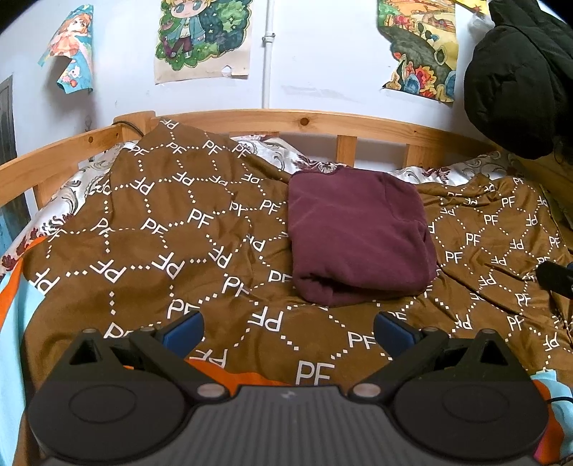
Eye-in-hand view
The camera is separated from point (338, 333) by 258 mm.
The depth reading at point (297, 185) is 444 mm.
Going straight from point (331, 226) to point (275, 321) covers 144 mm.
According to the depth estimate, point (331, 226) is 336 mm from the camera.
